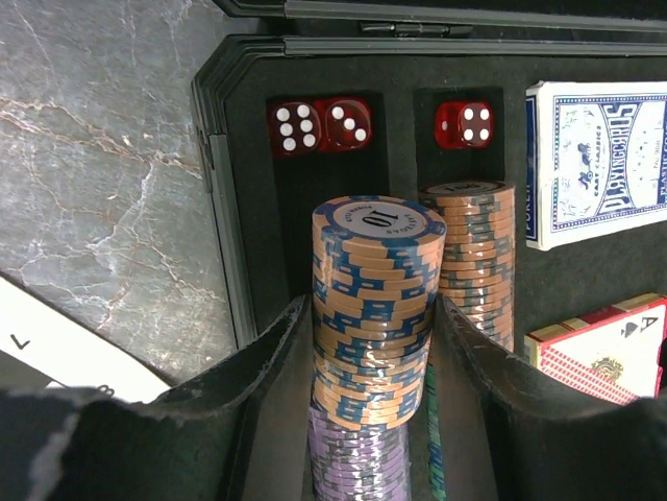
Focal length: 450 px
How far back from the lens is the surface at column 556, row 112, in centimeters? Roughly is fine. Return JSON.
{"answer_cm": 17}
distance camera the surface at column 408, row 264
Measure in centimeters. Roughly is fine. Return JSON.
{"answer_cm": 12}
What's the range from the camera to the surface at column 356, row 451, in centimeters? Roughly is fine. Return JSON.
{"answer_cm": 16}
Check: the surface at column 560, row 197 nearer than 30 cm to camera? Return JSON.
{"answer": true}
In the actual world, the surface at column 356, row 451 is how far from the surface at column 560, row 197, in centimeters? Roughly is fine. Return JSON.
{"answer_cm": 13}
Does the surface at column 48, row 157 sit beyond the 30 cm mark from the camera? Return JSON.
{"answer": false}
